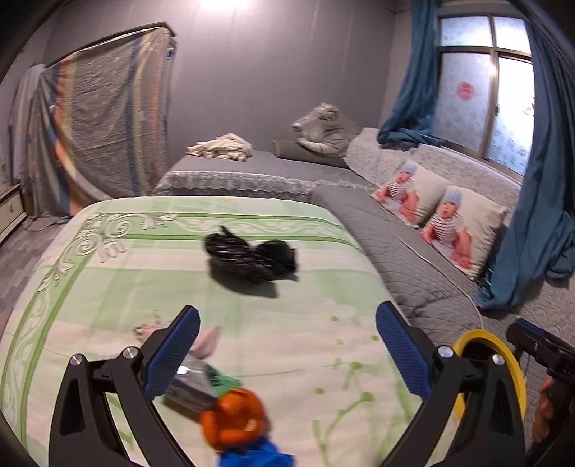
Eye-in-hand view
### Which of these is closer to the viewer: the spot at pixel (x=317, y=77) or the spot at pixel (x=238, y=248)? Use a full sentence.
Comparing the spot at pixel (x=317, y=77) and the spot at pixel (x=238, y=248), the smaller distance from the camera belongs to the spot at pixel (x=238, y=248).

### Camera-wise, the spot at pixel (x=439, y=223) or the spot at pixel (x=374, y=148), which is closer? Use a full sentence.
Weighing the spot at pixel (x=439, y=223) against the spot at pixel (x=374, y=148) for camera distance, the nearer is the spot at pixel (x=439, y=223).

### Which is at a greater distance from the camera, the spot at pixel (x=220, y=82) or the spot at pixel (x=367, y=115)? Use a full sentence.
Between the spot at pixel (x=220, y=82) and the spot at pixel (x=367, y=115), the one lying at greater depth is the spot at pixel (x=367, y=115).

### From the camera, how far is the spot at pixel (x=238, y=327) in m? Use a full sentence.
In this image, the depth of the spot at pixel (x=238, y=327) is roughly 0.27 m.

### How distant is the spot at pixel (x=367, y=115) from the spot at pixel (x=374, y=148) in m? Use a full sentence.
Measured point to point, the spot at pixel (x=374, y=148) and the spot at pixel (x=367, y=115) are 0.73 m apart.

